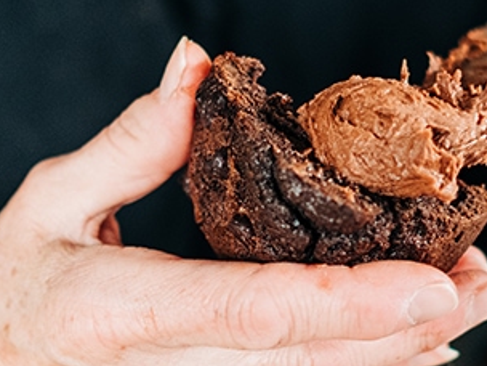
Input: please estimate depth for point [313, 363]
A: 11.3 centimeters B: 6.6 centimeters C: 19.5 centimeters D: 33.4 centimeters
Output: D: 33.4 centimeters
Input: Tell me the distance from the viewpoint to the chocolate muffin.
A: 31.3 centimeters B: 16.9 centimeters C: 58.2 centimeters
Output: A: 31.3 centimeters
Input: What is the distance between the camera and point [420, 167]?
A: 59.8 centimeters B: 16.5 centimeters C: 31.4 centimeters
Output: C: 31.4 centimeters
